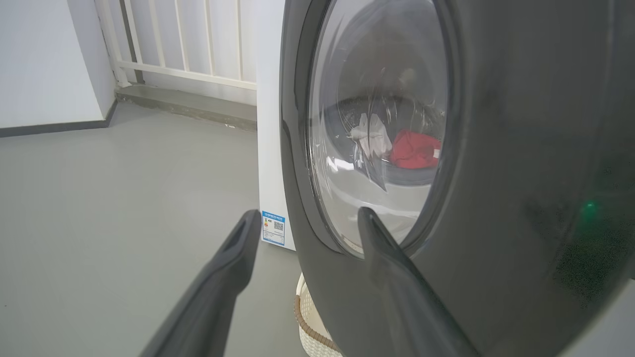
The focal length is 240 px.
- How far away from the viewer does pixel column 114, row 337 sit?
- The z-distance from the camera to pixel column 114, row 337 is 0.481m.
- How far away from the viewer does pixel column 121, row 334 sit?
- The z-distance from the camera to pixel column 121, row 334 is 0.488m.
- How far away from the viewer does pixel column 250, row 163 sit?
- The z-distance from the camera to pixel column 250, row 163 is 1.139m.
